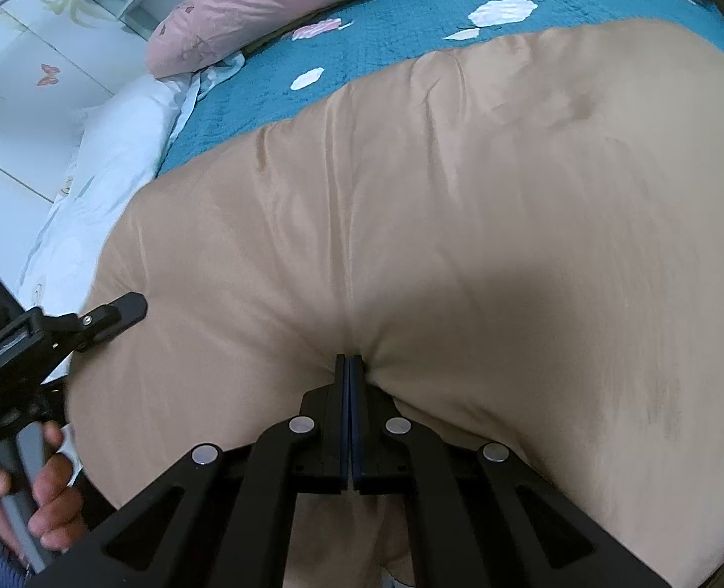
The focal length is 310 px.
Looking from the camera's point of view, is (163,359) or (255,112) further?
(255,112)

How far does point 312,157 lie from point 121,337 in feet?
0.451

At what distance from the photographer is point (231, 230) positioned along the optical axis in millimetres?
130

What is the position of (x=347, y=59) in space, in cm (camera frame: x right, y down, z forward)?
(-1.1, -24.4, 25.8)

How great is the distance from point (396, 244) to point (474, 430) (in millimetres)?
65

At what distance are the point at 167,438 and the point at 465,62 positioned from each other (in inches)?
8.60

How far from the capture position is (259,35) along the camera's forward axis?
0.345m

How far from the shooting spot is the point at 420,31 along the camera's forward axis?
23.0 cm

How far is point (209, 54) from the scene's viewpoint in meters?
0.365

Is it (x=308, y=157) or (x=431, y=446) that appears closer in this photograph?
(x=431, y=446)

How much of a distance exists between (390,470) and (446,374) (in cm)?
3.6

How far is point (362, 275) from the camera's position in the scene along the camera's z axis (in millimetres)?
107

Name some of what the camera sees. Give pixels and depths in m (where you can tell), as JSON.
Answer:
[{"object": "white duvet", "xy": [111, 162], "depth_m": 0.361}, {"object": "large tan garment", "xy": [448, 223]}, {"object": "teal quilted bedspread", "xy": [397, 27], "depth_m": 0.250}]

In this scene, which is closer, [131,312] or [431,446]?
[431,446]

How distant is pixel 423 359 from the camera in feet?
0.306

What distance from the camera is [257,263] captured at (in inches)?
4.81

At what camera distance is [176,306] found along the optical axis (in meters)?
0.127

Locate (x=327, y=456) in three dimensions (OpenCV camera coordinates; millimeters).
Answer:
(-8, 38, 65)
